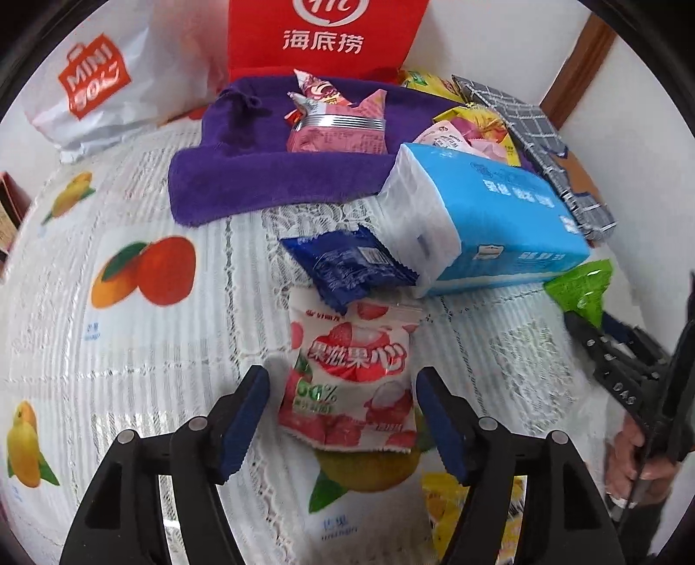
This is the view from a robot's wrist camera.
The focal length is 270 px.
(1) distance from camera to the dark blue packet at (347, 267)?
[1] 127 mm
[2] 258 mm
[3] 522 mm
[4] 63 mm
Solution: 1
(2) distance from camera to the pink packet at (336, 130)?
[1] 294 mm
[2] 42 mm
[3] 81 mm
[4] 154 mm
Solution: 4
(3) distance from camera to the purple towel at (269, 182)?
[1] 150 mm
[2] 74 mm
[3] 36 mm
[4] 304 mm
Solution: 1
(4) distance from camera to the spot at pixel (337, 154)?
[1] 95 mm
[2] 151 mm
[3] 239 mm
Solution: 2
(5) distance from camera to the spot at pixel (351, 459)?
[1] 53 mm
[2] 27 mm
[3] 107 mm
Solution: 3
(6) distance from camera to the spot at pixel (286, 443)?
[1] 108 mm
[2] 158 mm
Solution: 1
